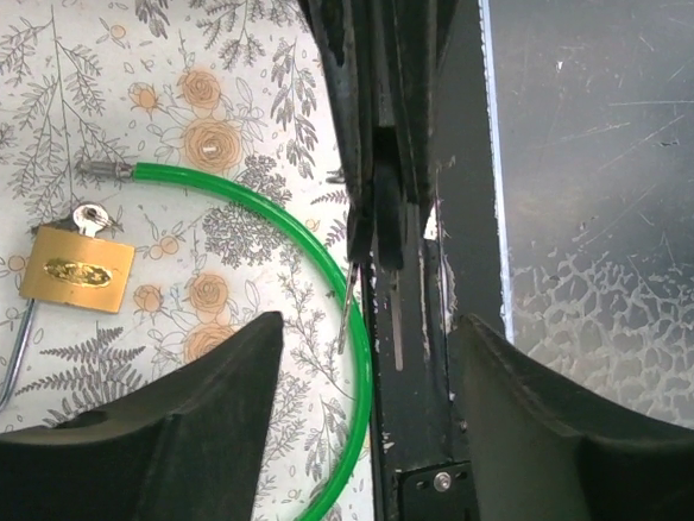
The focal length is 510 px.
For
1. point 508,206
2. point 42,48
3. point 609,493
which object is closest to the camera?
point 609,493

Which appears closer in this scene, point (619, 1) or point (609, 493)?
point (609, 493)

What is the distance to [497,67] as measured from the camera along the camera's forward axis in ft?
1.486

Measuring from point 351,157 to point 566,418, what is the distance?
5.5 cm

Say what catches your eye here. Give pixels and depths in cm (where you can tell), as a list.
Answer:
- metal sheet [631, 205]: 49.5 cm
- green cable [364, 384]
- thin metal strip [346, 306]: 39.3 cm
- brass padlock [76, 271]: 33.0 cm

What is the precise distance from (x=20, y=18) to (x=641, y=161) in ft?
1.773

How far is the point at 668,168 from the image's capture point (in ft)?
1.685

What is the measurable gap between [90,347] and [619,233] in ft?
1.533

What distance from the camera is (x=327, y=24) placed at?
8.2 centimetres

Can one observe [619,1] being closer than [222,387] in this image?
No

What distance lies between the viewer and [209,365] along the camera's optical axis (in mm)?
103

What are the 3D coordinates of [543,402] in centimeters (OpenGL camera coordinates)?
(3.2, -2.3, -8.2)

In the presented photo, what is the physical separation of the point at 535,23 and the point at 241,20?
0.274m

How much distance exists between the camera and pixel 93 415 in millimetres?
81

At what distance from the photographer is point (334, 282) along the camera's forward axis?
1.277 feet

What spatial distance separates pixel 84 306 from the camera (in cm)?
33.1

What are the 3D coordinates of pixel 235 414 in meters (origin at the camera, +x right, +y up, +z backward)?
(-0.022, -0.030, -0.102)

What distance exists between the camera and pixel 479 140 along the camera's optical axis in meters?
0.442
